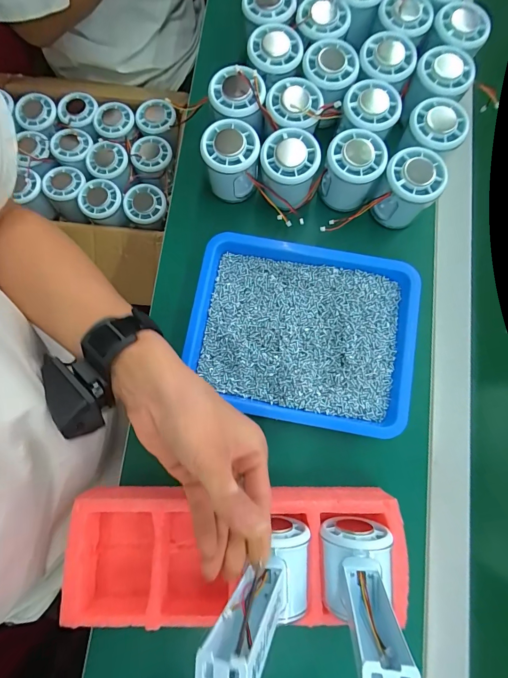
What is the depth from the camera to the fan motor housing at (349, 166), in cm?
34.2
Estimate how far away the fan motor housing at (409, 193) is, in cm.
34.2
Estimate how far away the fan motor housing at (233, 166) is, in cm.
34.4
